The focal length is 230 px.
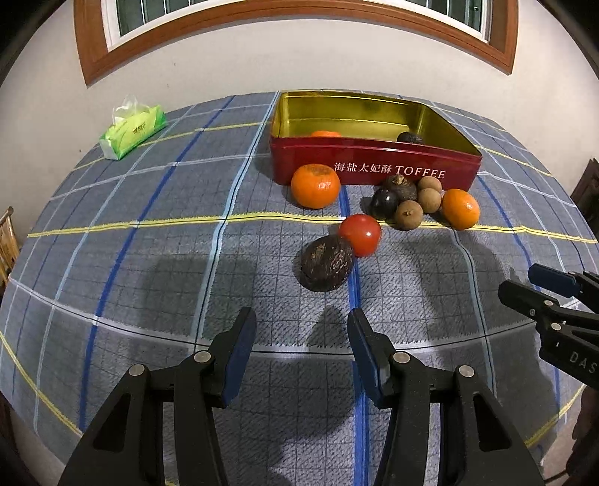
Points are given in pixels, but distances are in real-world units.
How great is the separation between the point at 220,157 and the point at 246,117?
145 mm

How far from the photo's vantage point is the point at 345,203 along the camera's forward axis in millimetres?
200

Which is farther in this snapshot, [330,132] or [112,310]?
[330,132]

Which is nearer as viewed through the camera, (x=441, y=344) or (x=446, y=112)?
(x=441, y=344)

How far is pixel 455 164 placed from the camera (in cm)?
18.8

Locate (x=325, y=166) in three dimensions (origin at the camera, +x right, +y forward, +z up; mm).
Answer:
(21, 185, 73)

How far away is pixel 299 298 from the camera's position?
148 millimetres

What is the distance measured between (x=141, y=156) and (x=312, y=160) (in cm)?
31.0

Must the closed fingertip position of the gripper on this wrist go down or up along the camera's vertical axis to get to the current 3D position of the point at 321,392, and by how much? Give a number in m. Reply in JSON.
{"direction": "down", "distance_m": 0.044}

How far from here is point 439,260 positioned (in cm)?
16.2

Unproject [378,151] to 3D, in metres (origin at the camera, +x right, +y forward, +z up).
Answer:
(0.071, 0.186, 0.092)

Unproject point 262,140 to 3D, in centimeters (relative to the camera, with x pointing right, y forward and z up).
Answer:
(-5.1, 28.4, 15.3)

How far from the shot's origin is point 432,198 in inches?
7.10

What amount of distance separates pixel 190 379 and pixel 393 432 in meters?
0.063

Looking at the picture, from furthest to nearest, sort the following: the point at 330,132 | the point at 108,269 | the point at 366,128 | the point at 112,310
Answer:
the point at 366,128, the point at 330,132, the point at 108,269, the point at 112,310

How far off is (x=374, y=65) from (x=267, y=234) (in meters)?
0.670

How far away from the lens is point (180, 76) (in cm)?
47.0

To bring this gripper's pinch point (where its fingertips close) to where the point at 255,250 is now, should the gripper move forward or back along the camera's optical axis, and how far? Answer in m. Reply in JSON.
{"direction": "forward", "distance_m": 0.042}

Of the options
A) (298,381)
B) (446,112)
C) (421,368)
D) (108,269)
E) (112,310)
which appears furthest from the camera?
(446,112)

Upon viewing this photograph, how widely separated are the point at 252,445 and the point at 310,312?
0.091 meters

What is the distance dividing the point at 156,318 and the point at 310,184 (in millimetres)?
157

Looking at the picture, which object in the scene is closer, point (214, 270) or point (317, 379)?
point (317, 379)

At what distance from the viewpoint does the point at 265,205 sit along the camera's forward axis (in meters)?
0.201

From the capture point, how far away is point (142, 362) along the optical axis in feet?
0.392

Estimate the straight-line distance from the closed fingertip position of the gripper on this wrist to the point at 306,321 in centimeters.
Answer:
1.2

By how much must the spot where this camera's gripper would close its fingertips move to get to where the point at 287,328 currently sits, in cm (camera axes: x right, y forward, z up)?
(-0.7, 0.5, -1.2)

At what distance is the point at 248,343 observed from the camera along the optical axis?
0.096m
